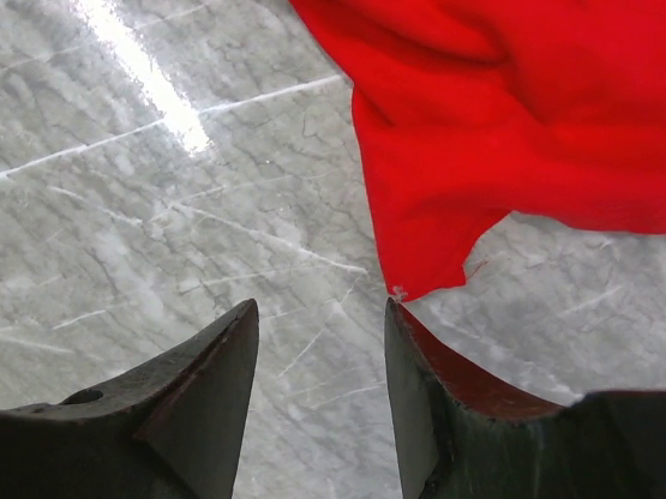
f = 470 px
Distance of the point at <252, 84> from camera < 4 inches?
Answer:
Nope.
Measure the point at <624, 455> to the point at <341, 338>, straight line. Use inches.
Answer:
~7.6 inches.
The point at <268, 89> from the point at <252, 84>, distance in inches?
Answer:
~0.3 inches.
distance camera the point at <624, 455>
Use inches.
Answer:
~1.2 inches.
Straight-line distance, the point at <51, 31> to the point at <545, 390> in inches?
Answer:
~10.7 inches.
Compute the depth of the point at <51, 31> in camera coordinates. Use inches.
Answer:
~7.9 inches.
